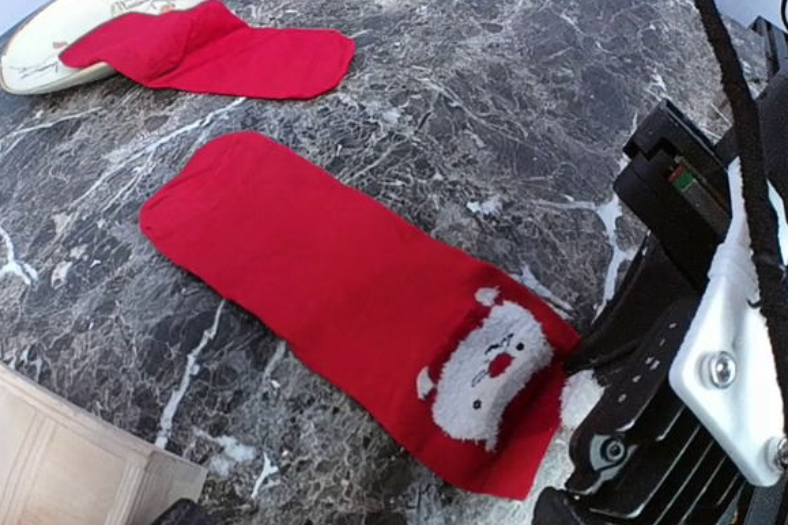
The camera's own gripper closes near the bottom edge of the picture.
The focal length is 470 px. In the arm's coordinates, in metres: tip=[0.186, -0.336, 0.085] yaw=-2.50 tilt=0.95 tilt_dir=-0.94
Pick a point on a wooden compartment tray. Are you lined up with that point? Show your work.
Wooden compartment tray: pixel (21, 491)
Going straight down, the gripper lands at: (370, 521)
Error right in the picture ≈ -0.151 m
Error up in the picture ≈ -0.003 m
Picture right, in the arm's axes = (cos(yaw), sin(yaw)) = (cos(-2.50), sin(-2.50)) = (-0.801, -0.598)
Picture up, in the arm's axes = (-sin(yaw), cos(yaw)) = (0.598, -0.801)
Move = error right * picture right + error up * picture up = -0.151 * (-0.801, -0.598) + (-0.003) * (0.598, -0.801) = (0.119, 0.093) m
New position = tip + move = (0.186, -0.336) + (0.119, 0.093) = (0.305, -0.243) m
Distance to move = sqrt(0.119^2 + 0.093^2) = 0.151 m
Lined up (within 0.02 m)? 0.151 >= 0.02, so no
